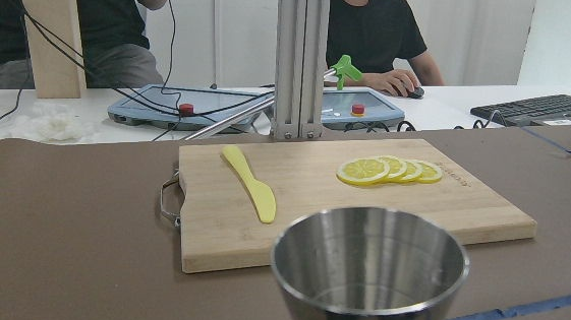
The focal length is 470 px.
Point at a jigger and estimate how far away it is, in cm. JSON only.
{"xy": [369, 276], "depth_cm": 16.8}
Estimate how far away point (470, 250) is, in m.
0.432
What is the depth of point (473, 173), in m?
0.608
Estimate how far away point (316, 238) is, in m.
0.162
